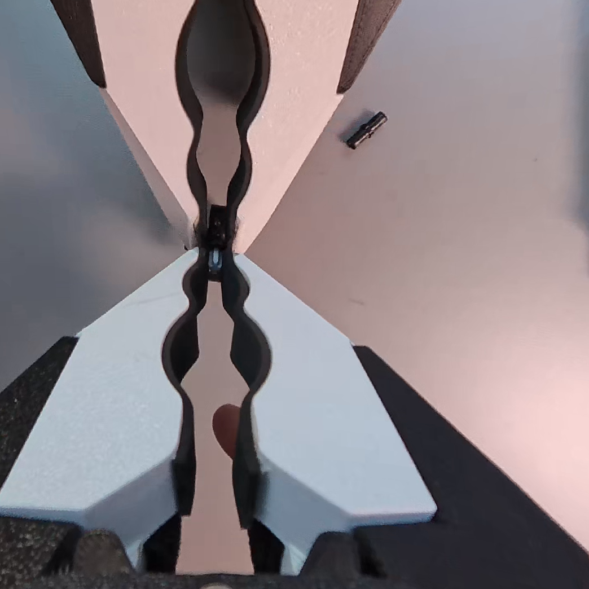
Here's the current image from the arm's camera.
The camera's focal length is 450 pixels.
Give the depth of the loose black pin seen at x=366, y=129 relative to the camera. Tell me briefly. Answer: Roughly 17.8cm from the viewpoint.
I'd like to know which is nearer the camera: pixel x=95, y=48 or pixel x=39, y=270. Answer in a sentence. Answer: Pretty sure it's pixel x=95, y=48.
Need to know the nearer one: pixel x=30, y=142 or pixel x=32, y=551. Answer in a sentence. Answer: Pixel x=32, y=551 is closest.
